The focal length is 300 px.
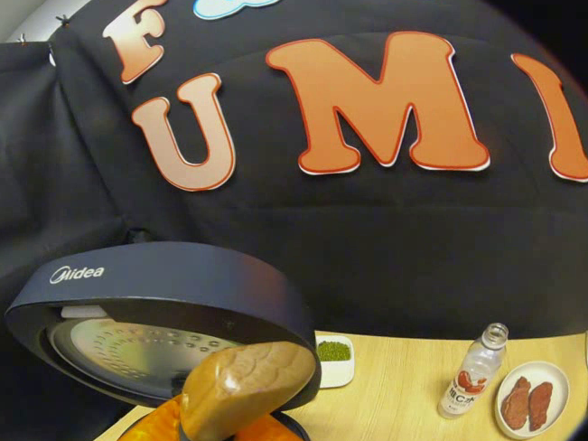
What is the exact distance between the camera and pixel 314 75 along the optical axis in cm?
50.2

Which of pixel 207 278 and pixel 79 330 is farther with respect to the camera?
pixel 79 330

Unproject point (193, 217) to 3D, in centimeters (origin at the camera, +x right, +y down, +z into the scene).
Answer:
(-27.4, -1.3, 76.8)

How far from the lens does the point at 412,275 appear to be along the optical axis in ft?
1.893

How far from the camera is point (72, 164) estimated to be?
32.60 inches

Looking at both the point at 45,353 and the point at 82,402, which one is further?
the point at 82,402

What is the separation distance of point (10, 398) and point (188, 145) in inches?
39.01

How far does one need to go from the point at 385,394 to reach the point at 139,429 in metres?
0.480

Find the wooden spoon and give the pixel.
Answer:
(246, 389)

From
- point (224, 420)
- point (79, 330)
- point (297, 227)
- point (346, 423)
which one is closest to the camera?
point (224, 420)

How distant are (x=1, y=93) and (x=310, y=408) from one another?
4.631 ft

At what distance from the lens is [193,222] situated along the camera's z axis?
2.541ft

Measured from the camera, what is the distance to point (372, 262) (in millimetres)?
606

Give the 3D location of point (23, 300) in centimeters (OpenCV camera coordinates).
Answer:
(-12.5, 4.0, 8.7)

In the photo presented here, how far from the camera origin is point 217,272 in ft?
0.361

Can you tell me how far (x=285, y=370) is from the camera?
8.2 centimetres

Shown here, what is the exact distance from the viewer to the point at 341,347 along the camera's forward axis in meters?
0.553

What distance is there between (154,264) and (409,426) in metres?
0.476
